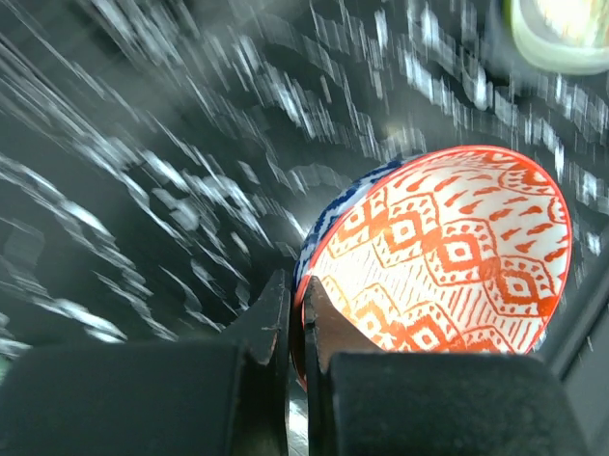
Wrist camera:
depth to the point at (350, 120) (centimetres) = 34
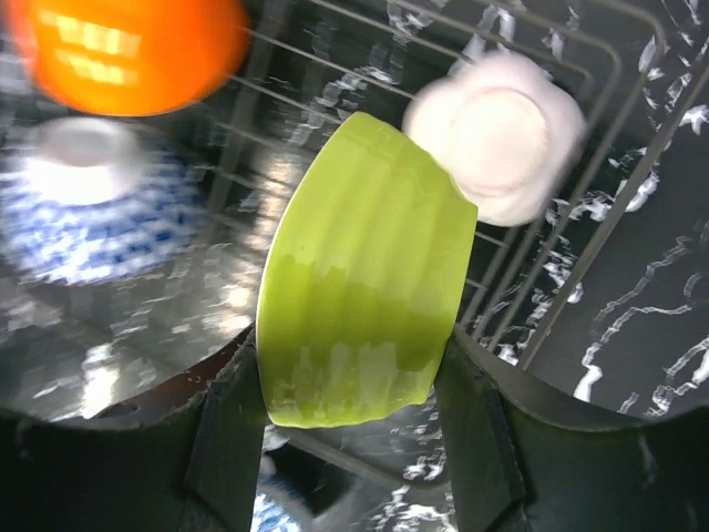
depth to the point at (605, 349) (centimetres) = 30
